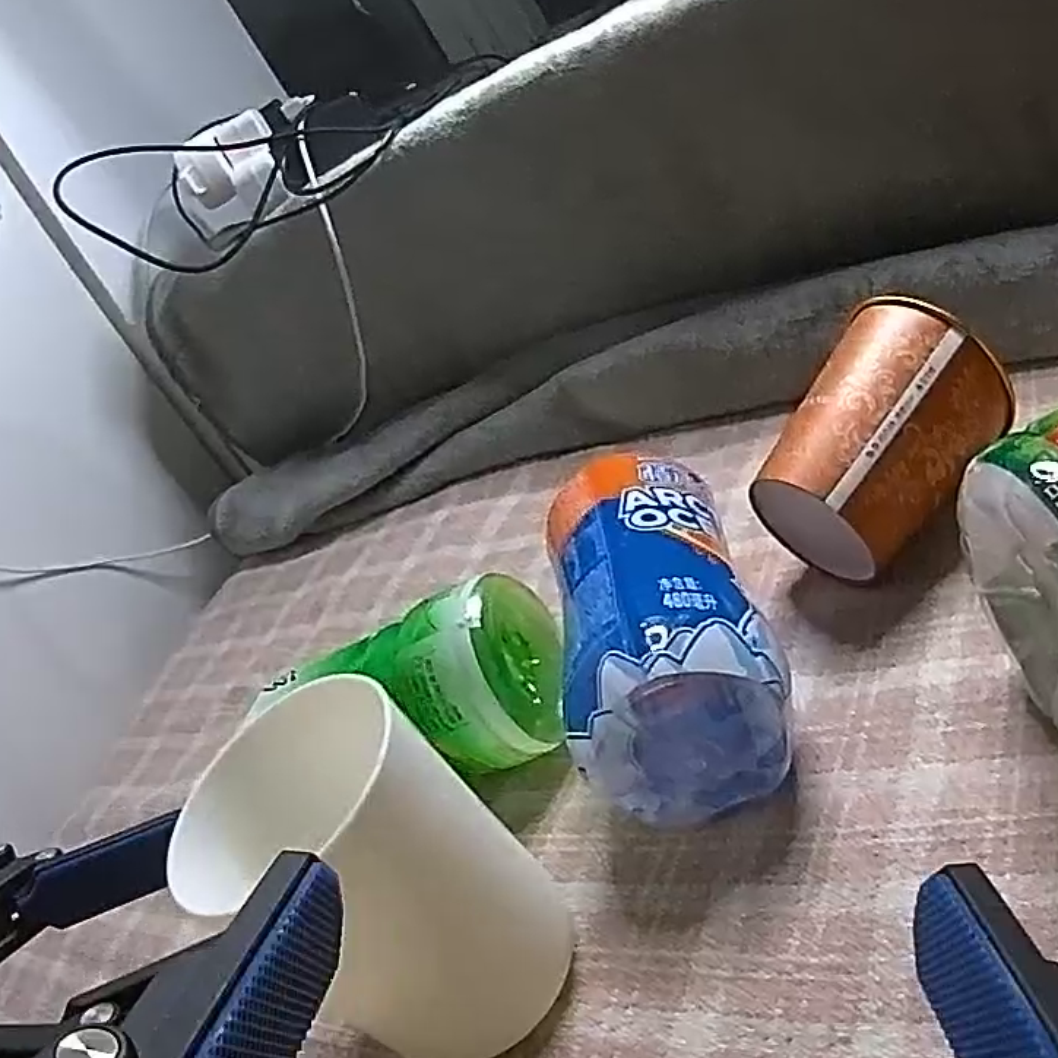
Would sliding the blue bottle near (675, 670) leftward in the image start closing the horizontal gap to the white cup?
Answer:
Yes
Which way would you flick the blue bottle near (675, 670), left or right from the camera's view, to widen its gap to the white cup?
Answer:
Right
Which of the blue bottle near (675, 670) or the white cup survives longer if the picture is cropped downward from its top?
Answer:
The white cup
